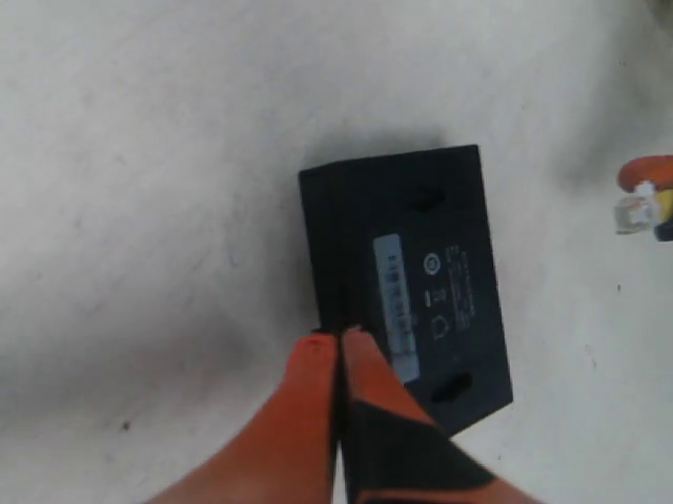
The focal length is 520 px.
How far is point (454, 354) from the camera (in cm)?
14.6
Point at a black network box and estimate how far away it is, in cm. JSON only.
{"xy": [398, 223], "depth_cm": 13.5}
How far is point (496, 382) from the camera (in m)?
0.156
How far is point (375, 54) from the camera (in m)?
0.168
